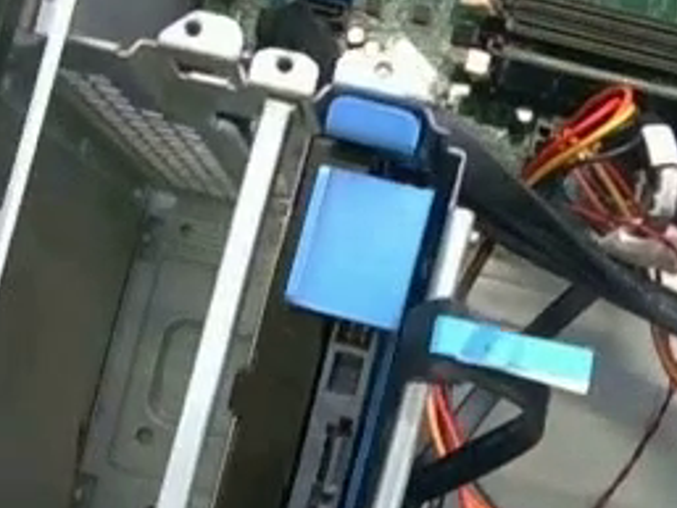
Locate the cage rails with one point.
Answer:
(188, 401)

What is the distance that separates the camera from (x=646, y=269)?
285 millimetres

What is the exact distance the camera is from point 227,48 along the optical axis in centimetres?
19.8

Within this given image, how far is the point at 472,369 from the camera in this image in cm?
17.8

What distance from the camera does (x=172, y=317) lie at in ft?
1.14

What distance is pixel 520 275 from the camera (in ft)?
1.12

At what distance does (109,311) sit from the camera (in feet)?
1.10

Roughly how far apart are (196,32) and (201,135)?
5.5 centimetres

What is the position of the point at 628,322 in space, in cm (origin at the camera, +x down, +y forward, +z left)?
(2.3, 34.3, -9.6)

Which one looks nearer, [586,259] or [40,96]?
[40,96]

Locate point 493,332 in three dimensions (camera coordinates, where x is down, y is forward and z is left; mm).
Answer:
(14, 176, -26)

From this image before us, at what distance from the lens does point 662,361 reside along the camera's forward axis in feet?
1.03

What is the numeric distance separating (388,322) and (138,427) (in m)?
0.18

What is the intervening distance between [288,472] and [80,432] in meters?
0.16

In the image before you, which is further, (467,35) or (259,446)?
(467,35)

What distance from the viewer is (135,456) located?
13.44 inches

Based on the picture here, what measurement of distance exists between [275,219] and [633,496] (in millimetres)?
190

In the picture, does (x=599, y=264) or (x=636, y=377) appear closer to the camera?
(x=599, y=264)
